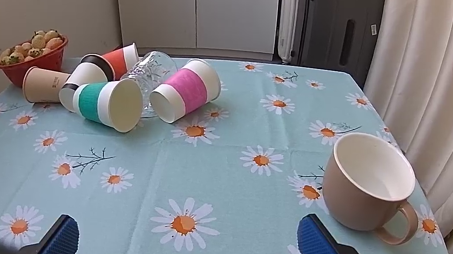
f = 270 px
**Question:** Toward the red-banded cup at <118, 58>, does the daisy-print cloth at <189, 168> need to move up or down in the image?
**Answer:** up

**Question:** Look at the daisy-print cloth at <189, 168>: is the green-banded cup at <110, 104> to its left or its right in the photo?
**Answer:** left

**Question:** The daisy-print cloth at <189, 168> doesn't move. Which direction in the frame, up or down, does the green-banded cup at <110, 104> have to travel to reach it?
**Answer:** down

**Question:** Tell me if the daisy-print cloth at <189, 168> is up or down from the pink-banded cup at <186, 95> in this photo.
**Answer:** down

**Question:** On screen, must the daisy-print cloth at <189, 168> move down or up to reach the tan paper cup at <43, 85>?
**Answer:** up

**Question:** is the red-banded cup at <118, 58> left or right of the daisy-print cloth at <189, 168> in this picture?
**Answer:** left

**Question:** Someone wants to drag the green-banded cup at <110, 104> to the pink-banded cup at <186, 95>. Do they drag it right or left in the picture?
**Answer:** right

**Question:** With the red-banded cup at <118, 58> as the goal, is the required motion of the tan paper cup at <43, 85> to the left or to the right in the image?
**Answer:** right

